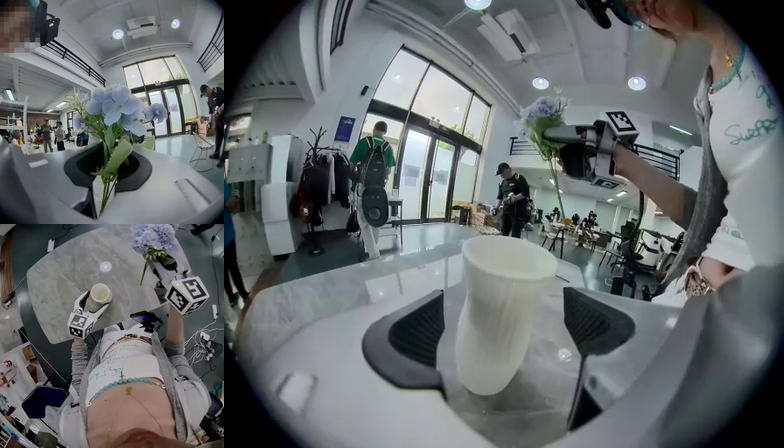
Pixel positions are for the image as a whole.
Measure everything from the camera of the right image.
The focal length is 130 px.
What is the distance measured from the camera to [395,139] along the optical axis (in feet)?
6.868

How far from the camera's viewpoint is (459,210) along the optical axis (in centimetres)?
383.5

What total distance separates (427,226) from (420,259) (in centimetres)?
315.7

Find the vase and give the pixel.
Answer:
(500,310)

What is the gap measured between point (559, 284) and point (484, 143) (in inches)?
186.43

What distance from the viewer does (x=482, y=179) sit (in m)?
4.228

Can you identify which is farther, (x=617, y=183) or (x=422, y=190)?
(x=422, y=190)

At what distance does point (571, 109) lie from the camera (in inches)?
131.80

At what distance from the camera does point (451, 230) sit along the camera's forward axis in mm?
3215

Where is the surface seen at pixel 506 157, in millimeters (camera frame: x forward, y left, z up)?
(4938, -81, 2705)

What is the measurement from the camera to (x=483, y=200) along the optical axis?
4491 millimetres

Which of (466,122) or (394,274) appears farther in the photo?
(466,122)

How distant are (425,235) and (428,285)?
2685 mm

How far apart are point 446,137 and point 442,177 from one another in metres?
1.088

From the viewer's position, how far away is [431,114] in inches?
96.12

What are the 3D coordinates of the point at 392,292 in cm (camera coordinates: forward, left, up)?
(26.8, 29.9, -18.0)

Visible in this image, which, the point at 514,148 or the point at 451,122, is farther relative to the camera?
the point at 514,148

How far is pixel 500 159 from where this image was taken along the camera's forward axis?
4.645m
